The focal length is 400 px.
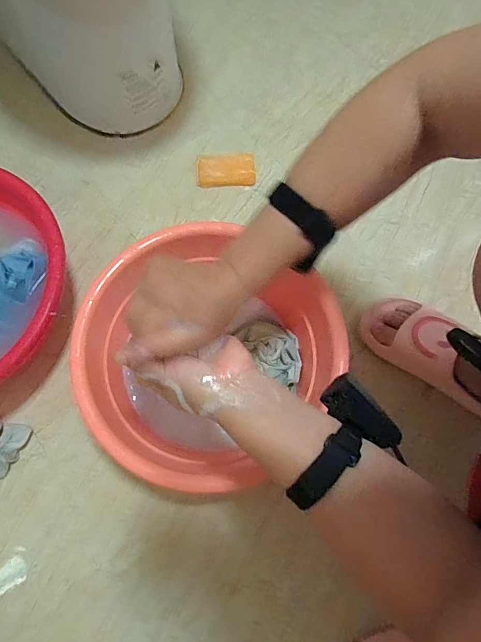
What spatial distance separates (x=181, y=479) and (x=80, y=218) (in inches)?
18.79

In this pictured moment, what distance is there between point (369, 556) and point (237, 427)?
0.128 metres

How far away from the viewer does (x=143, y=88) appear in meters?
0.683

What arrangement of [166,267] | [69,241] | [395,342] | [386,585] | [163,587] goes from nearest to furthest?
[386,585], [166,267], [163,587], [395,342], [69,241]

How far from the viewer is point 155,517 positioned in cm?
55.1

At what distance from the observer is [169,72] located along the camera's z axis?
28.24 inches

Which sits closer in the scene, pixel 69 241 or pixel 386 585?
pixel 386 585

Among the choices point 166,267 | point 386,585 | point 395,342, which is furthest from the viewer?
point 395,342

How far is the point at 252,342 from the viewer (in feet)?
2.006

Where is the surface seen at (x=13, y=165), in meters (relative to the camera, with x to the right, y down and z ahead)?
(-0.413, -0.281, 0.704)

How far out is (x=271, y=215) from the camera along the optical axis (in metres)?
0.359

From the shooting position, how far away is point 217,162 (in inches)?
28.31

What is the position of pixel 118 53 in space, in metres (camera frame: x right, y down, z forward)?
(-0.191, -0.408, 0.612)

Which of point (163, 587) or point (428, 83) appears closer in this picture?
point (428, 83)

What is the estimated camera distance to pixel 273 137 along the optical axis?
2.491 feet

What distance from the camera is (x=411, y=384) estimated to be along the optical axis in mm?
634

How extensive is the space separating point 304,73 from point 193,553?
34.09 inches

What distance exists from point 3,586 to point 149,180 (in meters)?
0.650

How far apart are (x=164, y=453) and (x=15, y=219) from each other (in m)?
0.405

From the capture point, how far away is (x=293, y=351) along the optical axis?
59.0 cm

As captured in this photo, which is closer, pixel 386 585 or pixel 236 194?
pixel 386 585

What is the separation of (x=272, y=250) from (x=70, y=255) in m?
0.449

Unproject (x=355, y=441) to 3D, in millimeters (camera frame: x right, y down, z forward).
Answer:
(88, 95, 325)
